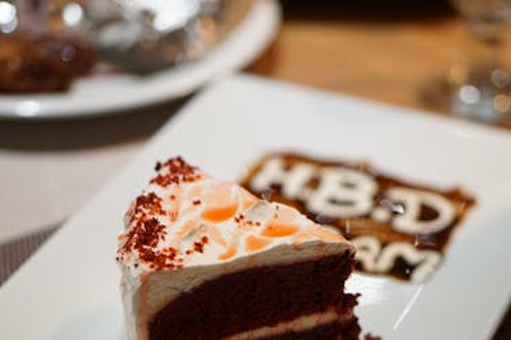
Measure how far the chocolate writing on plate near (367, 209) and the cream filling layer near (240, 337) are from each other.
141 millimeters
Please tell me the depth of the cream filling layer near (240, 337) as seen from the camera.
590 millimeters
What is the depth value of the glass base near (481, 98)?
846 millimeters
